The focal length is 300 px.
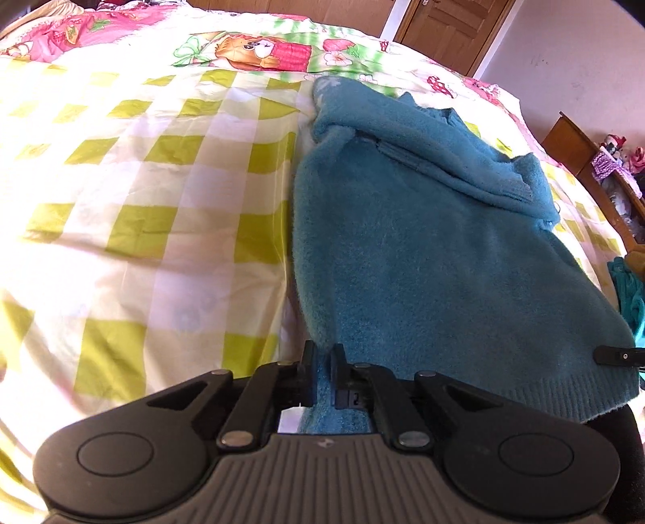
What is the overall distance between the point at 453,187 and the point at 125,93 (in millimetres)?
474

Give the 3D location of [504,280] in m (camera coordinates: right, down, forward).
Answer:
(0.167, 0.000, 0.244)

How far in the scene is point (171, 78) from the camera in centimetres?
35.5

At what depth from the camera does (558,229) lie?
16.53 inches

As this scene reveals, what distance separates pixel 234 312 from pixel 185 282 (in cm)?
4.2

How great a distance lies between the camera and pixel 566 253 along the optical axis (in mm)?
293

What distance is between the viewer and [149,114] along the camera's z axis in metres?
0.290

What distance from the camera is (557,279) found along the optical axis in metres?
0.260

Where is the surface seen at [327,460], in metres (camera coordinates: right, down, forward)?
(0.000, 0.037, 0.054)

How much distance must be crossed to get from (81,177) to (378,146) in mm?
315

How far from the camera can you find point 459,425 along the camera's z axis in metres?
0.061

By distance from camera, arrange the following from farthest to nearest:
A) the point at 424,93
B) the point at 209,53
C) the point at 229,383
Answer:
the point at 424,93 > the point at 209,53 > the point at 229,383

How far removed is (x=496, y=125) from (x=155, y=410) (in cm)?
75.7

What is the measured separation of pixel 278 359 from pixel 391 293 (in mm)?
87

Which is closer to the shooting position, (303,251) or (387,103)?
(303,251)

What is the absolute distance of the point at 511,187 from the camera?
1.029ft

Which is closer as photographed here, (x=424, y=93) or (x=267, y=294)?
(x=267, y=294)

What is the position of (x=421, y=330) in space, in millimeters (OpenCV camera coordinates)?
(65, 33, 193)

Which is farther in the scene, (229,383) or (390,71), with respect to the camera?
(390,71)

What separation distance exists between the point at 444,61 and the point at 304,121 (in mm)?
2746

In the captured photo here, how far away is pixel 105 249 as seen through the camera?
0.611ft

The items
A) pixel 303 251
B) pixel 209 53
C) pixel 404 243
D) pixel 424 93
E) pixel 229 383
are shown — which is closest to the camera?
pixel 229 383

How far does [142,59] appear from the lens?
1.134ft
